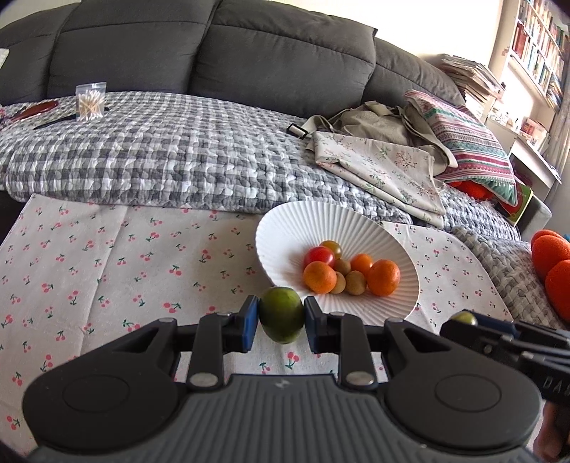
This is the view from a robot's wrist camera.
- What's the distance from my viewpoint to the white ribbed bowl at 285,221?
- roughly 350 millimeters
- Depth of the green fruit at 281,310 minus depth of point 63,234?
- roughly -132 millimeters
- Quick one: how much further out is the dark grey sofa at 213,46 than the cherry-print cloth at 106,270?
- roughly 419 millimeters
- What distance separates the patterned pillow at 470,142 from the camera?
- roughly 579 millimeters
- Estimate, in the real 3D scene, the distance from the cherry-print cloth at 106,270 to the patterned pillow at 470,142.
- roughly 864 millimeters
